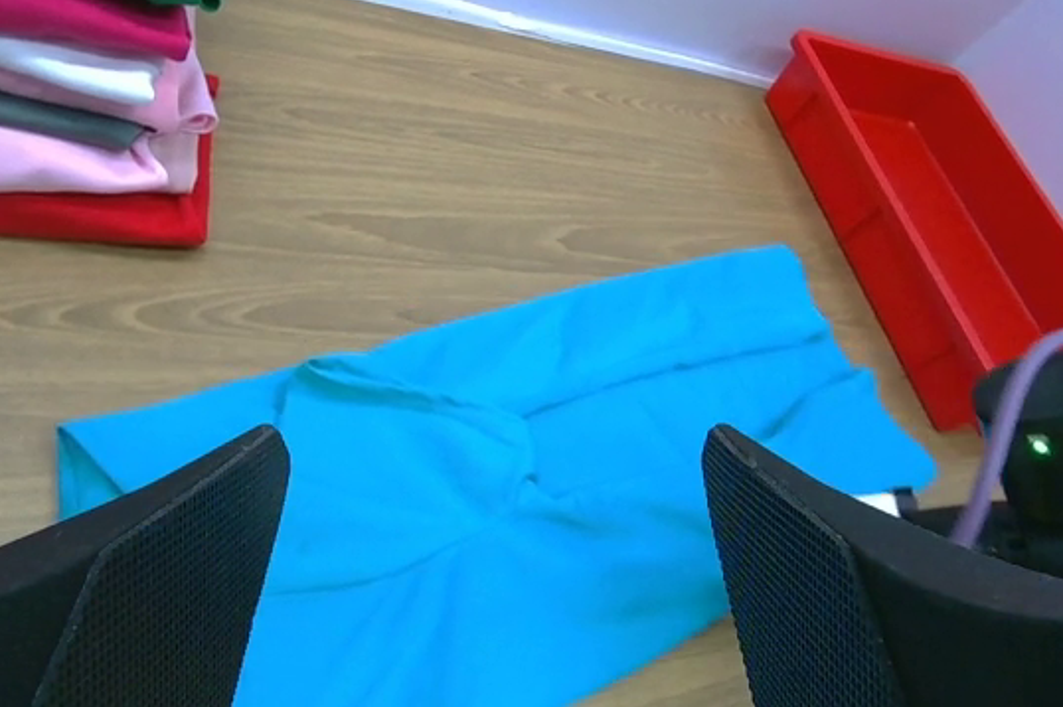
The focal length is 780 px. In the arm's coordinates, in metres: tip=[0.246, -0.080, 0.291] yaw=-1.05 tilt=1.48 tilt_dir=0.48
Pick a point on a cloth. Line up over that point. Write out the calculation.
Cloth: at (492, 542)
Where the gripper would land: (268, 684)
Gap right in the image ≈ 0.112 m
Gap up in the image ≈ 0.086 m
Image right, in the arm's axes = (cos(yaw), sin(yaw)) = (cos(-1.05), sin(-1.05)) = (0.498, -0.867)
Image up, in the arm's axes = (-sin(yaw), cos(yaw)) = (0.867, 0.498)
Move = gap right × image right + gap up × image up = 0.112 × (0.498, -0.867) + 0.086 × (0.867, 0.498) = (0.130, -0.054) m
Target = tip + move = (0.246, -0.080) + (0.130, -0.054) = (0.376, -0.134) m
Distance to move = √(0.130² + (-0.054)²) = 0.141 m
Already lined up (within 0.02 m)? 0.141 ≥ 0.02, so no
